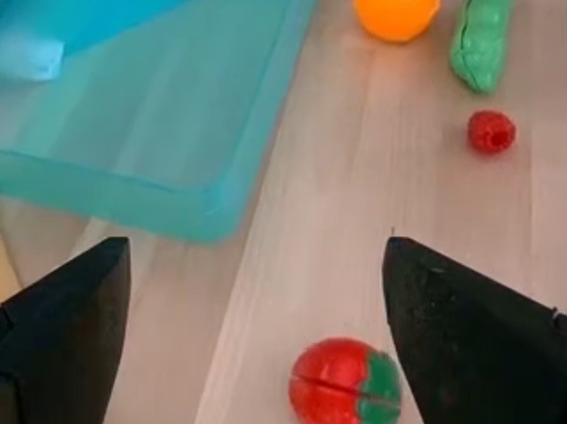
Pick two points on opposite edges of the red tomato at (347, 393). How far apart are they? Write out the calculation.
Actual size ≈ 4.7 cm
Opposite edges: (288, 393), (400, 393)
Size in the image = 400 - 288 = 112 px
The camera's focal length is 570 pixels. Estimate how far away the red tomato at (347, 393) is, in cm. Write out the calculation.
Depth = focal length · actual size / size in the image = 570 · 4.7 / 112 = 23.9 cm
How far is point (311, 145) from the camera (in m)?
0.342
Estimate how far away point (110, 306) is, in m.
0.091
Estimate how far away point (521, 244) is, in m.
0.287
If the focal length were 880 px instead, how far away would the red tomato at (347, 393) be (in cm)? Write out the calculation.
Depth = focal length · actual size / size in the image = 880 · 4.7 / 112 = 36.9 cm
